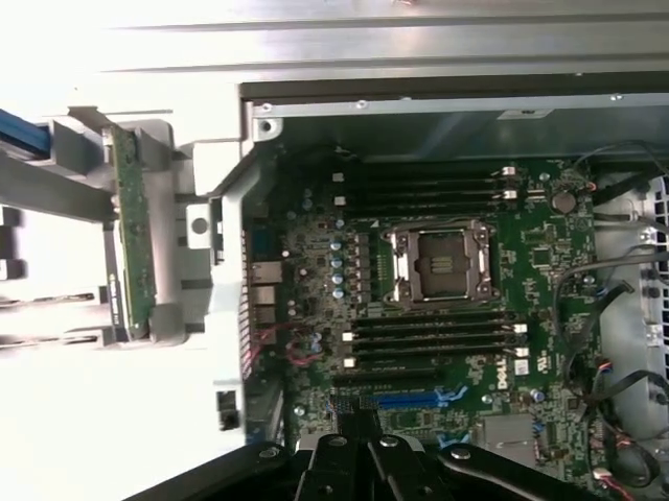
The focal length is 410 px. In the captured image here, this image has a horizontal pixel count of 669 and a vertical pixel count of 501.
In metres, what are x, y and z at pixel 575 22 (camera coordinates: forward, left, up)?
(0.392, -0.233, 0.225)

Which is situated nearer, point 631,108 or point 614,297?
point 631,108

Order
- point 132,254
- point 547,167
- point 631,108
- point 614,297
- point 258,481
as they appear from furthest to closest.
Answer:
point 547,167 > point 614,297 > point 132,254 > point 631,108 > point 258,481

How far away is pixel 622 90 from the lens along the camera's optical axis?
0.722 ft

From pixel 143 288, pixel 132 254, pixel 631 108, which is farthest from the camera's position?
pixel 143 288

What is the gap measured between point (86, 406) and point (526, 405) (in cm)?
39.5

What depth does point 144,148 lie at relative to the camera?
0.343 m

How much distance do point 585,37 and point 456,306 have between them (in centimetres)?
28.9

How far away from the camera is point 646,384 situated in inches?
15.09

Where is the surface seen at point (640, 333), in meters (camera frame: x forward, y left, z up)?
(0.384, -0.289, -0.074)

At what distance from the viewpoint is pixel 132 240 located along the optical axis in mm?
307

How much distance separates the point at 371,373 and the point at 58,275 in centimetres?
29.0

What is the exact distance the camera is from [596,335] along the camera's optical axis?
36.7 cm

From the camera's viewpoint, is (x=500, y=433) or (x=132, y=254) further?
(x=500, y=433)

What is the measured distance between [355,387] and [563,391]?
18.7cm

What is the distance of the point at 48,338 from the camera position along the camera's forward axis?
359mm

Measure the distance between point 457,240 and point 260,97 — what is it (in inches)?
8.69

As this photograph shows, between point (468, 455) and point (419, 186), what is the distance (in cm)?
29.0

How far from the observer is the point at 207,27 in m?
0.386

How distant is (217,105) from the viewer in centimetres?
21.3

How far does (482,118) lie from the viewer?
265 mm

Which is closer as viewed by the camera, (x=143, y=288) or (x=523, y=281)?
(x=143, y=288)

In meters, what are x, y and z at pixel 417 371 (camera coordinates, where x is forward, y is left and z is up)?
(0.361, -0.074, -0.102)
